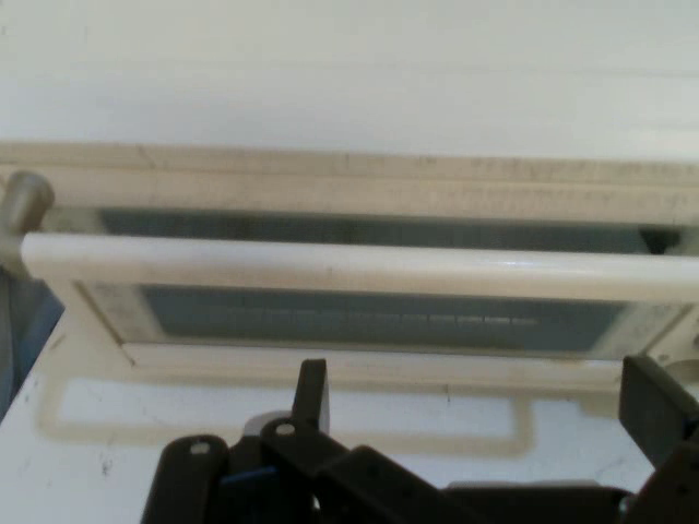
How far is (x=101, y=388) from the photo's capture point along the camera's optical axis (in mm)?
559

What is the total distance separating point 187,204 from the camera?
36.8 cm

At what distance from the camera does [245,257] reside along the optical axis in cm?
31.7

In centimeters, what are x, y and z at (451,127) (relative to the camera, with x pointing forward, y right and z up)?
(34.0, 5.2, 6.9)

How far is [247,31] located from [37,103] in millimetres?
118

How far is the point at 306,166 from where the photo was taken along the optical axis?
13.43 inches

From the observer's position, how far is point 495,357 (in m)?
0.49

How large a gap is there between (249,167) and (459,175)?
0.357ft

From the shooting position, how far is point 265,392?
55.8 cm

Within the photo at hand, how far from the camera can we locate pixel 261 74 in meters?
0.36

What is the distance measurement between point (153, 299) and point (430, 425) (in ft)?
0.83

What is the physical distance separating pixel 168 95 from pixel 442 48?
15.1cm

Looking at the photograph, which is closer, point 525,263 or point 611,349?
point 525,263

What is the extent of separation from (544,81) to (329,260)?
0.498ft

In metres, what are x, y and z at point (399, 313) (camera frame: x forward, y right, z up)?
(0.446, 0.033, -0.036)

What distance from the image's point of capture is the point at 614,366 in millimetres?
491

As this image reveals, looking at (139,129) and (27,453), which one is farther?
(27,453)

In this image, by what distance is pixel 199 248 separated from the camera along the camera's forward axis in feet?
1.04

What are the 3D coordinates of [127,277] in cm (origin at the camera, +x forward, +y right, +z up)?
(32.4, -10.9, -0.8)

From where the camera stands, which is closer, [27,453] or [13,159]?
[13,159]

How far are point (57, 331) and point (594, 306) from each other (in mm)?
444
